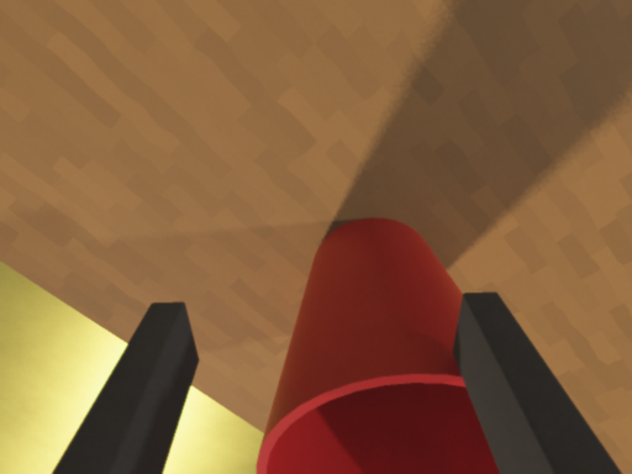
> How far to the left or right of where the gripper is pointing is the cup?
0.012 m right
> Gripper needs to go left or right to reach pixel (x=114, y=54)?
left
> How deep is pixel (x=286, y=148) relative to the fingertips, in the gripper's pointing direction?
0.099 m
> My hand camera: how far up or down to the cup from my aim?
0.011 m down
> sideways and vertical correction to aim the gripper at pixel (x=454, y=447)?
0.050 m right, 0.078 m down
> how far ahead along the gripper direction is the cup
0.007 m
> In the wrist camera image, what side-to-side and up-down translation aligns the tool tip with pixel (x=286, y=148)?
0.014 m left, 0.012 m up
